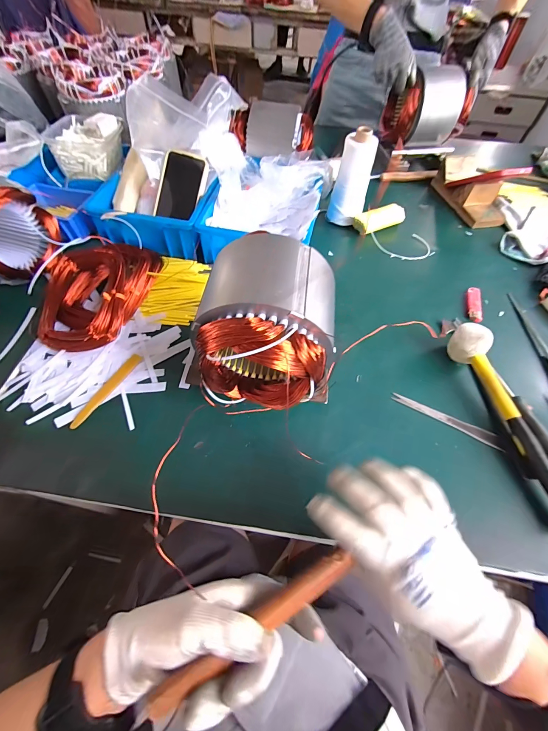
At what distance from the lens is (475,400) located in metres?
0.445

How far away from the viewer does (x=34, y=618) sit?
2.911 ft

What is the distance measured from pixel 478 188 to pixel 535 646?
81.0cm

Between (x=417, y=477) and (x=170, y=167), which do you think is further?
(x=170, y=167)

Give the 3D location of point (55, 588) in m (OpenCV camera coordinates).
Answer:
(-0.684, 0.697, 0.925)

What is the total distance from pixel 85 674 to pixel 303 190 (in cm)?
72.5

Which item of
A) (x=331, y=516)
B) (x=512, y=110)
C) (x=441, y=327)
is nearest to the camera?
(x=331, y=516)

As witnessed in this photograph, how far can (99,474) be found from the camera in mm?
373

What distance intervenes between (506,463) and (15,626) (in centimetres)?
133.9

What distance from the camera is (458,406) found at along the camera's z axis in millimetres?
443

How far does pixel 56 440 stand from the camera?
389 millimetres

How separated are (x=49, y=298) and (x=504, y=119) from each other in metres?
2.734

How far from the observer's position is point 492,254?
2.105ft

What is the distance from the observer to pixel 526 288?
586 millimetres

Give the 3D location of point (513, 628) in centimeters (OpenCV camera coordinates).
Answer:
(17.8, 19.6, 22.0)

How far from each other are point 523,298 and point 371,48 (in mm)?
677

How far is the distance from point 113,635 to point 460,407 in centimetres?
48.2

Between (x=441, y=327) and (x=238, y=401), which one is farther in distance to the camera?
(x=441, y=327)

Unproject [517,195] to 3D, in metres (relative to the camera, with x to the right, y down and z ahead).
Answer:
(0.620, -0.432, 0.752)

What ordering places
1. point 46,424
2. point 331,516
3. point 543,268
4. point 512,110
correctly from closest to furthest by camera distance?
point 331,516 < point 46,424 < point 543,268 < point 512,110

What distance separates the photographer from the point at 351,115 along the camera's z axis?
3.212ft

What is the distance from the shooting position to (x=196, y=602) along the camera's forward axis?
229mm

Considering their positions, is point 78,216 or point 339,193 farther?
point 339,193
